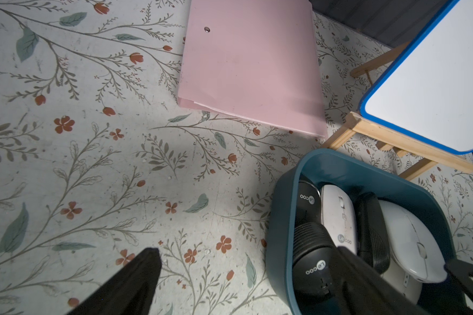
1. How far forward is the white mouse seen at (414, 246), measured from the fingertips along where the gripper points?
7.6 centimeters ahead.
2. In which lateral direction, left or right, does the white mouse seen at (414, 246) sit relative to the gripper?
I'd say right.
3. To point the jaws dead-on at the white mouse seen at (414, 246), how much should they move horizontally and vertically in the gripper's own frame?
You'd move 19.5 centimeters right and 9.2 centimeters down.
